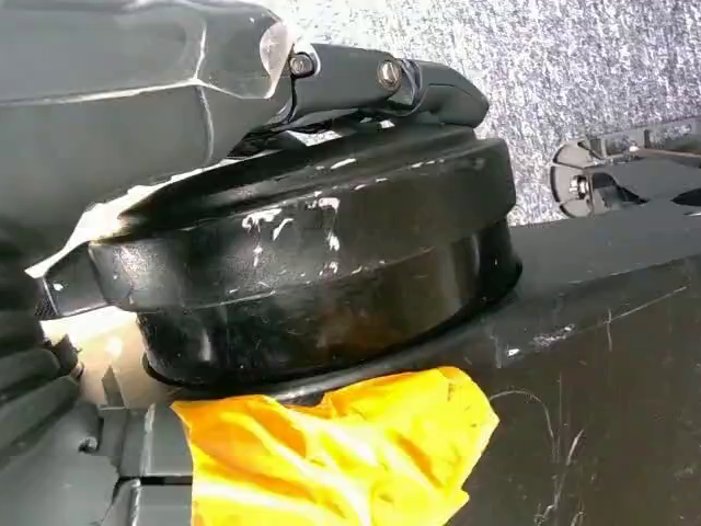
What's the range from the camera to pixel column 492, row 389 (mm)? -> 95 millimetres
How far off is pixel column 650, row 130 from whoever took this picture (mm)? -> 550 millimetres
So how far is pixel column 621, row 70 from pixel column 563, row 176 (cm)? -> 14.4 centimetres
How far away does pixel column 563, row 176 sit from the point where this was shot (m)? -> 0.629 metres
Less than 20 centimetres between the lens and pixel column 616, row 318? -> yep
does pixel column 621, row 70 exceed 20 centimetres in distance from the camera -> yep
